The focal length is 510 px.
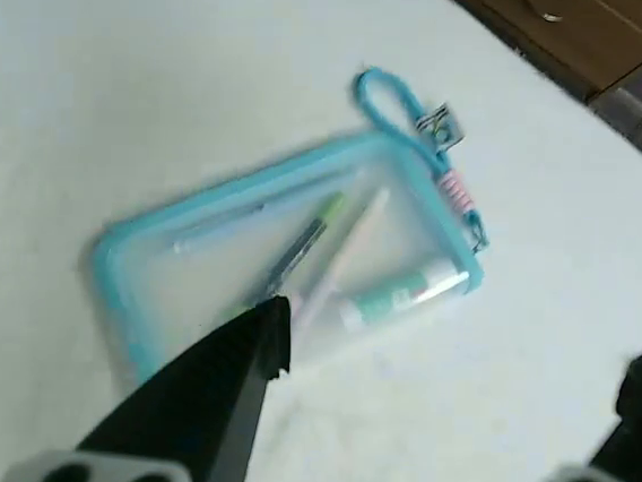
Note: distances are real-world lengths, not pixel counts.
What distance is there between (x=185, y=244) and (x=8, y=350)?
11.4 centimetres

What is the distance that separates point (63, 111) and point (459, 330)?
293 mm

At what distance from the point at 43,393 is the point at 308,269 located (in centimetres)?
16.8

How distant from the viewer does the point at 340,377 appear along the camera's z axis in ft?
1.048

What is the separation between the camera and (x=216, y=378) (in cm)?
10.5

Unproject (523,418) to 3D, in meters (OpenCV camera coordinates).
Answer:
(0.131, 0.115, 0.333)

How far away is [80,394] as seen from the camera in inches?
11.57

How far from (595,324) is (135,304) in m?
0.306

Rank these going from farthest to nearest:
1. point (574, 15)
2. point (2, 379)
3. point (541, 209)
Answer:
1. point (574, 15)
2. point (541, 209)
3. point (2, 379)

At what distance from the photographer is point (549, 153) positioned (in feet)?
1.244

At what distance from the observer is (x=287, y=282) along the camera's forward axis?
32.6 cm

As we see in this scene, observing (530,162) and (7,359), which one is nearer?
(7,359)

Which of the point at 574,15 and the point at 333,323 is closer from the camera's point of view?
the point at 333,323

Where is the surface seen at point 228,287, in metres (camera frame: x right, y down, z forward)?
(-0.058, 0.029, 0.320)

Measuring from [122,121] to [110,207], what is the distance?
5.8 cm

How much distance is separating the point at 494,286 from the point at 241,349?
271 millimetres

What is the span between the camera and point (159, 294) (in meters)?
0.312

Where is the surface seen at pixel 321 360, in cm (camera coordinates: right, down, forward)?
(0.0, 7.5, 32.0)

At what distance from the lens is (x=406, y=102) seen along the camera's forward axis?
0.369 meters

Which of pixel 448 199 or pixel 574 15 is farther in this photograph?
pixel 574 15

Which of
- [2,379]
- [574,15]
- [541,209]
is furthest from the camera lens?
[574,15]

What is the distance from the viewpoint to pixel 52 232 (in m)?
0.309

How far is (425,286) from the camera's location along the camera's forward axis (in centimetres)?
34.1
